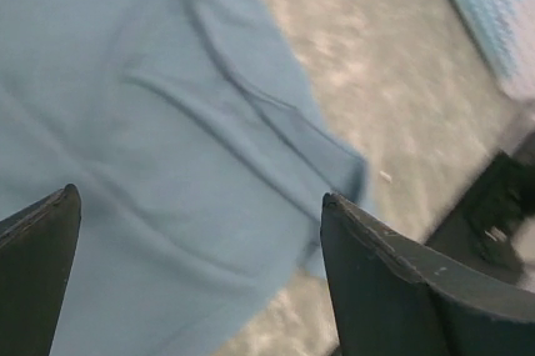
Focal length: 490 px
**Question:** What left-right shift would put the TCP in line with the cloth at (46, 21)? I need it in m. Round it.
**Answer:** left: 0.11 metres

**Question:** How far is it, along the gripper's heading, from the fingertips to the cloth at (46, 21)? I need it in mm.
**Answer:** 176 millimetres

